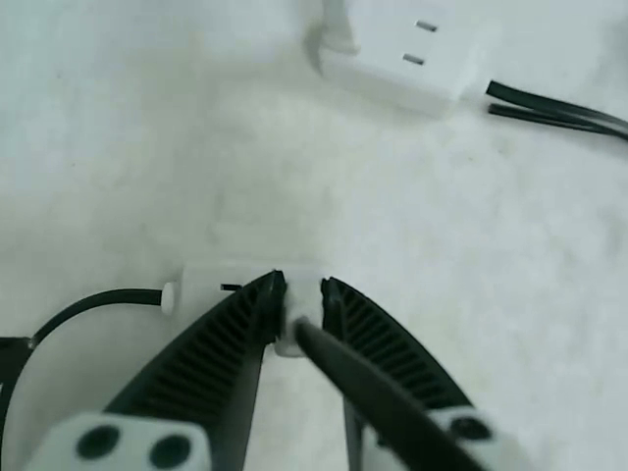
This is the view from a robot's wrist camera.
What's the camera depth reading for the surface at <233, 399>? I need it in millimeters. A rough figure will do.
Answer:
Around 88 mm
Need depth of the plug at pixel <302, 302> from the camera. I need it in millimeters. A rough figure will do.
Answer:
Around 127 mm
Could you check if the surface at <94, 17> is closer to the camera than 91 mm? Return a boolean.
Answer:
False
Find which of the surface at <276, 333> and the outlet socket at pixel <401, 59> lies farther from the camera.
Answer:
The outlet socket at pixel <401, 59>
Does the surface at <317, 100> fall at a range of less than 83 mm from the camera? Return a boolean.
Answer:
False
depth of the surface at <165, 399>
I need it in millimeters. A rough figure will do.
Answer:
Around 85 mm
How far does the camera sit from the surface at <451, 25>? I need it in millimeters. A rough figure will do.
Answer:
Around 161 mm
What's the z-distance of the surface at <447, 258> from the camera? I need it in millimeters. A rough figure will do.
Answer:
Around 152 mm
